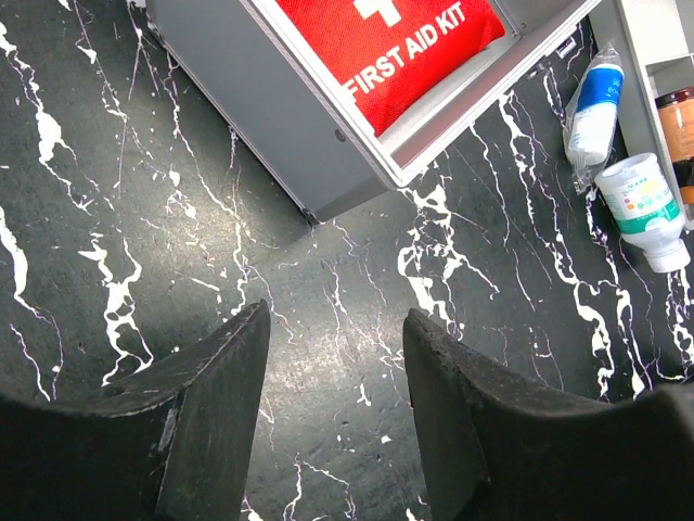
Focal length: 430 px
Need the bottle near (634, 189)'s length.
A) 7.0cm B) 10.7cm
B
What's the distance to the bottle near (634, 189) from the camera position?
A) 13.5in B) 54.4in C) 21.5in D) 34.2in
A
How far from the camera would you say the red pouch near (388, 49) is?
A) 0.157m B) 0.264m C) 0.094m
B
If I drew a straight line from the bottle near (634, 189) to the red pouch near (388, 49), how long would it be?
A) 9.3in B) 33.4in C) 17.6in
A
